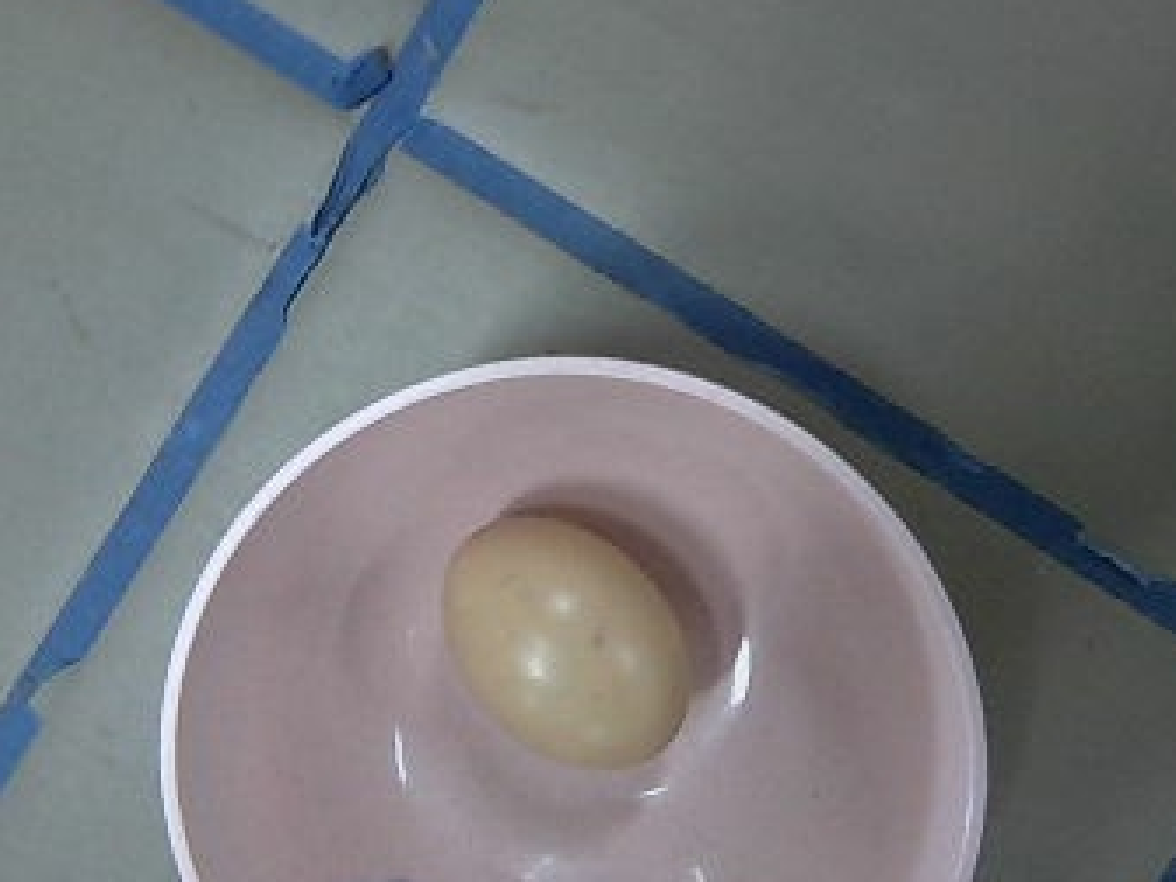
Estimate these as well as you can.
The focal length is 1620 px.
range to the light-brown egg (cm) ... 33
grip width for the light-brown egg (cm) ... 6
